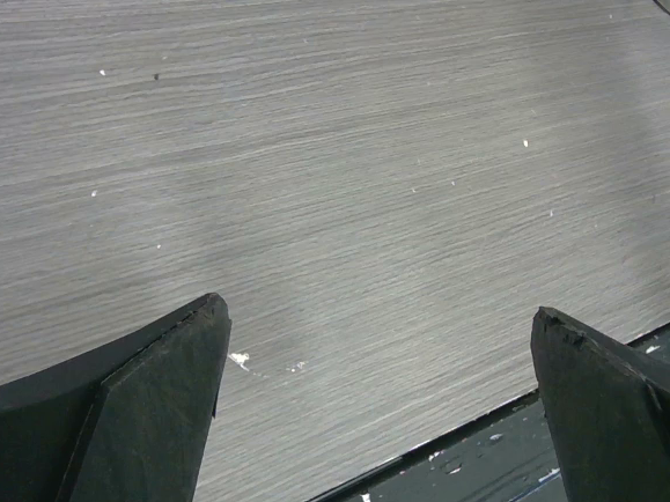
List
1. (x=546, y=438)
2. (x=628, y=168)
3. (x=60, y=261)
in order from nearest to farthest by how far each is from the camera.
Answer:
(x=60, y=261), (x=546, y=438), (x=628, y=168)

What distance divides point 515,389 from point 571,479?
283 mm

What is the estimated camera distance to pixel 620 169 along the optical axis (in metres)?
0.429

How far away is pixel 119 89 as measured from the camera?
12.35 inches

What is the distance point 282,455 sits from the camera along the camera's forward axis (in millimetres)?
320

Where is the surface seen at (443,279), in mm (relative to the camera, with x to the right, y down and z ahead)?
(82, 21, 366)

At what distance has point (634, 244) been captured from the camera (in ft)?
1.397

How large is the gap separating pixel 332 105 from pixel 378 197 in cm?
7.2

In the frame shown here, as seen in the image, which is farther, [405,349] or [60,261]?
[405,349]

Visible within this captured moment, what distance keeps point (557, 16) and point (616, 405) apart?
1.436 ft

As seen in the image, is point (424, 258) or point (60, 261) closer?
point (60, 261)

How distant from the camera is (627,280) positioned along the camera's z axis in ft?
1.375

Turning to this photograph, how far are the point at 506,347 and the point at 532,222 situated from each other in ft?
0.343

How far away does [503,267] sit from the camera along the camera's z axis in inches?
15.05

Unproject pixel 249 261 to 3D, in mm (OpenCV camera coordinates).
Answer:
(-53, 7, 326)

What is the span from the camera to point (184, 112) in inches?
12.74

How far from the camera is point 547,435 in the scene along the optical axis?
37.7 cm

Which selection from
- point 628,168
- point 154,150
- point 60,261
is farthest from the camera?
point 628,168

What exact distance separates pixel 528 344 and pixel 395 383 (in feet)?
0.387

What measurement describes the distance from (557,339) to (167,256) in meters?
0.248

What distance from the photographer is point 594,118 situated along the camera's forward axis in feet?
1.397

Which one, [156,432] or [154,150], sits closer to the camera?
[156,432]

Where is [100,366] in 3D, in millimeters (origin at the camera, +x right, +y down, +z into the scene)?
(-42, 21, 96)
